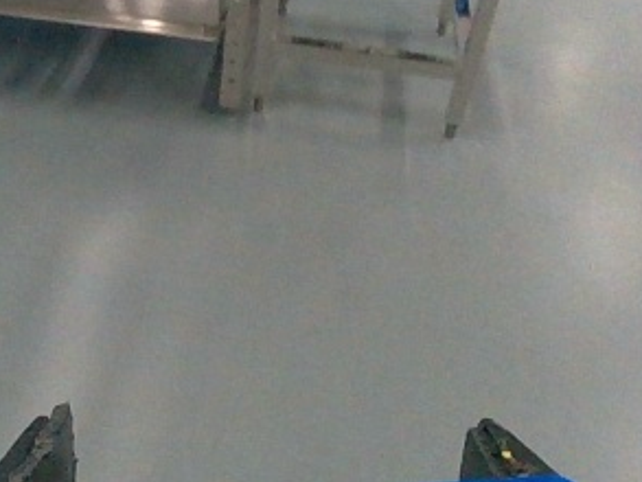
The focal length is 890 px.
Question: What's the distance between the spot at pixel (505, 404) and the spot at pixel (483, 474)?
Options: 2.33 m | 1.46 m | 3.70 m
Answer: 1.46 m

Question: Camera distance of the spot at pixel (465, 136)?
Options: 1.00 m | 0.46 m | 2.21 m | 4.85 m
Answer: 2.21 m

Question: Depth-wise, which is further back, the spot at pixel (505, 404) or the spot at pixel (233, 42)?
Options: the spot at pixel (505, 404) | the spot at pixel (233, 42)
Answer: the spot at pixel (233, 42)

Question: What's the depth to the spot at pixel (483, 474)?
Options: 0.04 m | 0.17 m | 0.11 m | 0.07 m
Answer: 0.11 m

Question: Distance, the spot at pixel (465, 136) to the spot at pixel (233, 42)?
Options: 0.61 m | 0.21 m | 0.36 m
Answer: 0.61 m

